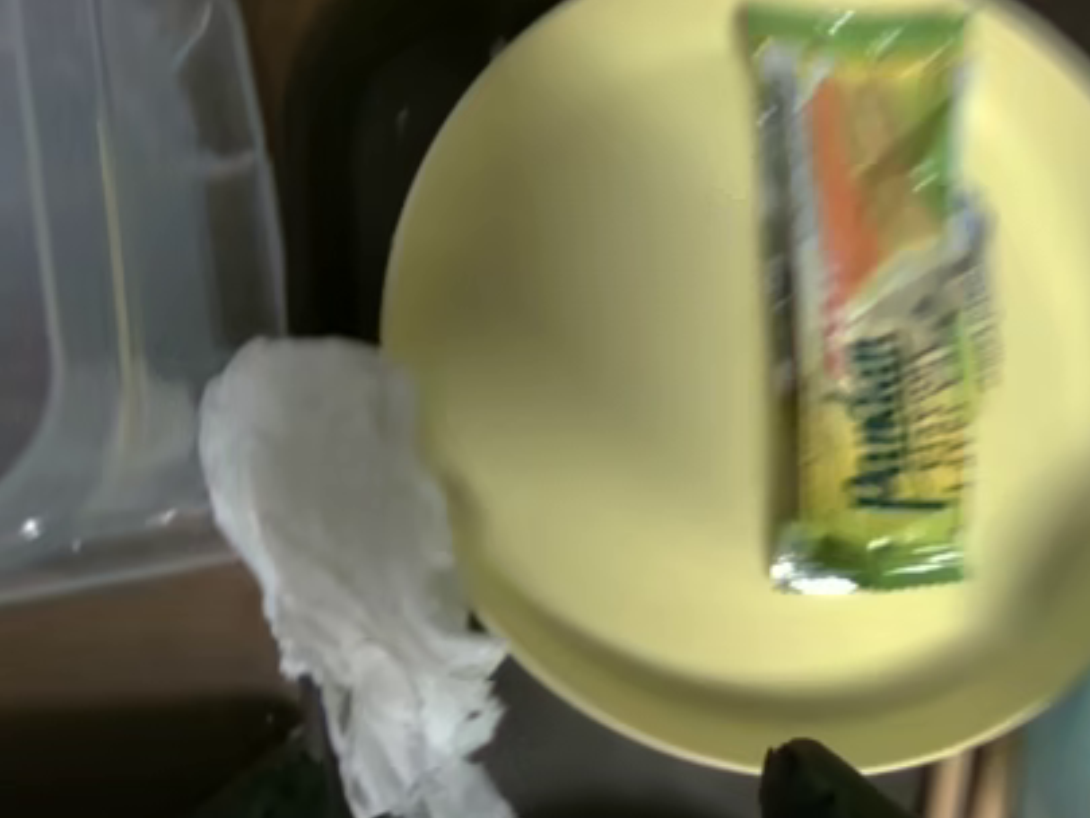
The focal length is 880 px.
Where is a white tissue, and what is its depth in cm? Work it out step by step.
Location: (327, 501)
Edge pixels: (279, 639), (456, 576)
Apparent span = √((456 − 279)² + (639 − 576)²) = 188 px
True span ≈ 3.5 cm
Distance = focal length × true span / apparent span = 880 × 3.5 / 188 = 16.4 cm
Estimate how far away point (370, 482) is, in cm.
16.7
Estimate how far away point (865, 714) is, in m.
0.198
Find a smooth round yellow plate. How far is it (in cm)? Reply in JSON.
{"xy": [571, 297], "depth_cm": 20.6}
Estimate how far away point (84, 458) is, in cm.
19.3
